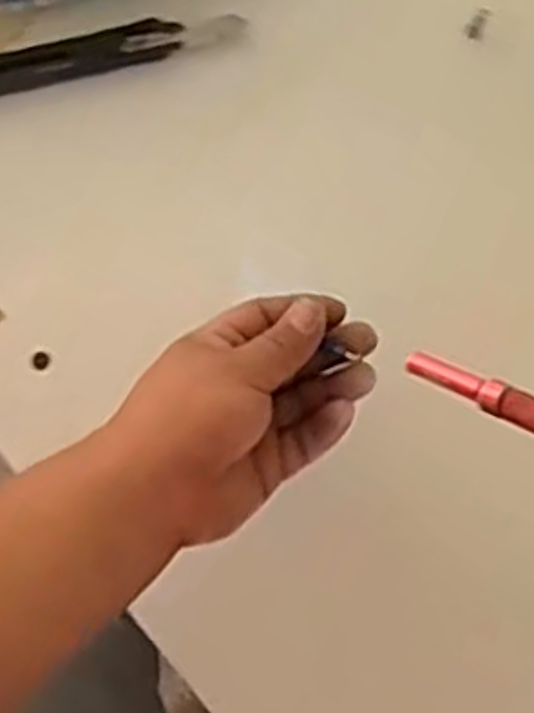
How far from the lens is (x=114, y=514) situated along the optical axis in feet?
1.580

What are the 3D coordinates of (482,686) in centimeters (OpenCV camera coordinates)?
(13.6, 20.6, 72.7)

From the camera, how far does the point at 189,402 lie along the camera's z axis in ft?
1.702

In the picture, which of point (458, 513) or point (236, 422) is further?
point (458, 513)

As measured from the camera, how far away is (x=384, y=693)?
0.741 metres

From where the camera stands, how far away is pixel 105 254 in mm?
666

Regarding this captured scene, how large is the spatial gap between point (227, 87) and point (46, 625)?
364mm

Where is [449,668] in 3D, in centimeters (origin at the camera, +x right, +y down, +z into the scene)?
(11.7, 19.8, 73.7)

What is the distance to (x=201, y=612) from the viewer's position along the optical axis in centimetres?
75.5

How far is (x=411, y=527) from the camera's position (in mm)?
755

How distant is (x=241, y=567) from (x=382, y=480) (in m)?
0.111

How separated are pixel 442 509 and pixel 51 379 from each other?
10.95 inches

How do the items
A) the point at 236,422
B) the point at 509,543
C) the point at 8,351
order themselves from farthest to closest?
the point at 509,543 → the point at 8,351 → the point at 236,422

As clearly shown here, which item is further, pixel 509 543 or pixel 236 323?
pixel 509 543

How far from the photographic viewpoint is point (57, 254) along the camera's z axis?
65.8cm

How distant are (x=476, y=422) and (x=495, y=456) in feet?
0.083

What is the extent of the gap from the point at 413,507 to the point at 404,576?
4.5 cm

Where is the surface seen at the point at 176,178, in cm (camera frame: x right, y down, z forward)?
(-5.7, -11.2, 68.0)

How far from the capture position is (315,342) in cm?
55.1

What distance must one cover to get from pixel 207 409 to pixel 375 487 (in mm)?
268

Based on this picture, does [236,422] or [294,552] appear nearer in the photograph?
[236,422]

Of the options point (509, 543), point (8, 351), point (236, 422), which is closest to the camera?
point (236, 422)

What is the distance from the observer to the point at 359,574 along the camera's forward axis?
756 mm
